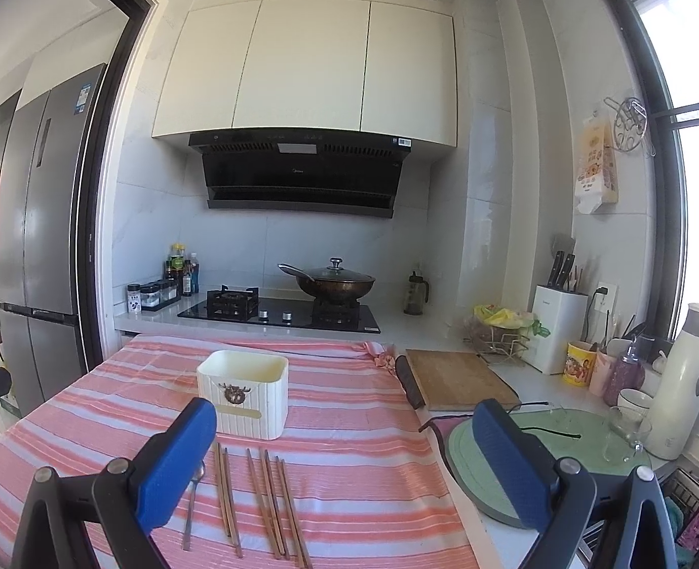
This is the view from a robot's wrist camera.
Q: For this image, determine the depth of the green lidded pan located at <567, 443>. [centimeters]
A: It's about 39.2 centimeters away.
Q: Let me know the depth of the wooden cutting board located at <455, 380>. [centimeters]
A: Estimated at 67.3 centimeters.
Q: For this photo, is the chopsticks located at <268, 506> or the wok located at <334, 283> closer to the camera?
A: The chopsticks.
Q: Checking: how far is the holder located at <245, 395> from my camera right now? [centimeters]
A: The camera is 49.8 centimeters from the holder located at <245, 395>.
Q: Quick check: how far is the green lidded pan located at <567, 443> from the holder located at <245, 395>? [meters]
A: The distance is about 0.581 meters.
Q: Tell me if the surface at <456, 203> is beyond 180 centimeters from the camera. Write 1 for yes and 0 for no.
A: 0
